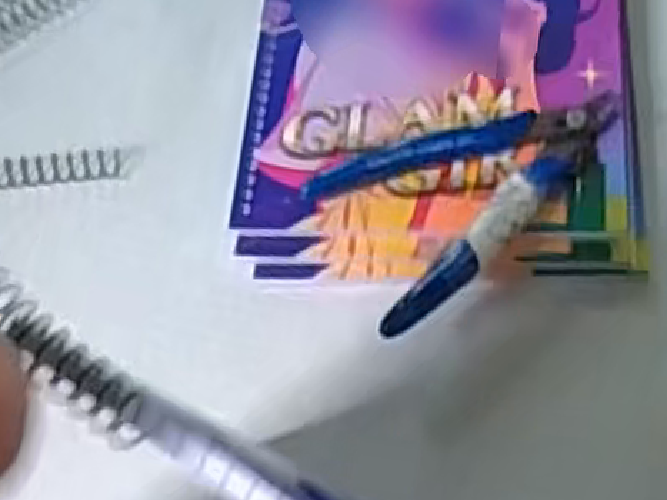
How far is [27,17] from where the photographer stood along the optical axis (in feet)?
1.641

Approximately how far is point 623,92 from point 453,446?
0.489ft

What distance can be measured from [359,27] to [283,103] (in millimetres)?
50

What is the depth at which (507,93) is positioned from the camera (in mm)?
425

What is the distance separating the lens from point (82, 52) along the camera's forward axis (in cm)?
48.8

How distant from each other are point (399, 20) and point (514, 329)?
0.478ft

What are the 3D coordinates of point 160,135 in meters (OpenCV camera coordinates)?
(-0.070, -0.047, 0.458)

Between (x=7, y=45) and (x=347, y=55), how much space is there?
0.500ft

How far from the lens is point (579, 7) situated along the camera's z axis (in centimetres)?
44.2

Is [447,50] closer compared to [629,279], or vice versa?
[629,279]

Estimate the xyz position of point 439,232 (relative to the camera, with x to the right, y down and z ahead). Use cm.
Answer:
(3.9, -0.7, 40.4)

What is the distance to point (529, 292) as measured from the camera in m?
0.402

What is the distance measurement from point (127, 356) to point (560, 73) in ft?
0.639

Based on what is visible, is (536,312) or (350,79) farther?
(350,79)

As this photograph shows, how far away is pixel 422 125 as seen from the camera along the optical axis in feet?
1.390

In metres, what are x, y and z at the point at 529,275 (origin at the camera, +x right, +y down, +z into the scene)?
(0.072, 0.009, 0.402)

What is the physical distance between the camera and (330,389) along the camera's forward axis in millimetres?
396

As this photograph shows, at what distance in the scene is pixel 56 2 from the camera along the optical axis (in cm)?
50.3

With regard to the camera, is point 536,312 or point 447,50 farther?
point 447,50

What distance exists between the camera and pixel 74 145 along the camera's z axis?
1.515ft

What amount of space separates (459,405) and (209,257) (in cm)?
11.1
